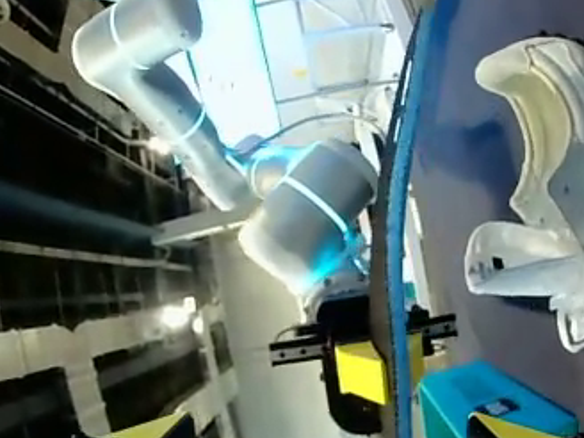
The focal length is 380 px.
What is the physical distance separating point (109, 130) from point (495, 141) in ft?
20.71

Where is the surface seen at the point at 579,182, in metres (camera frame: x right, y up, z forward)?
(0.164, 0.028, 0.172)

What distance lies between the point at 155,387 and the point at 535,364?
247.59 inches

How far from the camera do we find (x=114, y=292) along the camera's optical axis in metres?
5.23

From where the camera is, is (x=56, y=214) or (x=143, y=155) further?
(x=143, y=155)

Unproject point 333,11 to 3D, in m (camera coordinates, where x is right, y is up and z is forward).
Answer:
(0.330, 1.945, 3.113)

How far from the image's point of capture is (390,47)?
3.09 m

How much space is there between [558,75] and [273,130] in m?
1.98

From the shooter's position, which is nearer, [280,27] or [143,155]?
[280,27]

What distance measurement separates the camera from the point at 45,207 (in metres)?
4.24

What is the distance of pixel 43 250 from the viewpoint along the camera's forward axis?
13.457ft

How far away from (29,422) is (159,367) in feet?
9.15

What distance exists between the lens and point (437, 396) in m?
0.52

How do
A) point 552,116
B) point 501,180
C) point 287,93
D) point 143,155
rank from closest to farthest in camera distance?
point 552,116, point 501,180, point 287,93, point 143,155

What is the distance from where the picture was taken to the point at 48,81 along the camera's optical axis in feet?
14.39

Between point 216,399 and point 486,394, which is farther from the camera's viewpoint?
point 216,399

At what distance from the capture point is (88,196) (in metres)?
5.03

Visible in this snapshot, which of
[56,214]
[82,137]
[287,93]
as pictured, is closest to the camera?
[287,93]

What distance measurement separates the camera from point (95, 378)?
171.82 inches

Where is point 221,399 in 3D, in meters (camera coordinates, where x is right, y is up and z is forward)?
(-1.469, -3.508, 6.757)

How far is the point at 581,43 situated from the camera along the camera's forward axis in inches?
9.09

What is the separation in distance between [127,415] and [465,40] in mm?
5918

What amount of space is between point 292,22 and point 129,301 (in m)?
4.61
